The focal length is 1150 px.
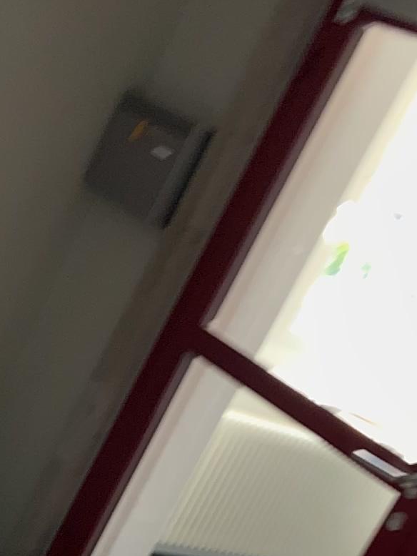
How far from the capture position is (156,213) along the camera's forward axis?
3594 mm

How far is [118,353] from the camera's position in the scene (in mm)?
3543

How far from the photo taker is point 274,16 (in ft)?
11.3

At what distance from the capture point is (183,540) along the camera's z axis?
4.55 meters

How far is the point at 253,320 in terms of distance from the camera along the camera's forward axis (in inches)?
163

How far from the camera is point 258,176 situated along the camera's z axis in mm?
3440

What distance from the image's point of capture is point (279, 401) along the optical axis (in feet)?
9.81

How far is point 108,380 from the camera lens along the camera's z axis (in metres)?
3.55
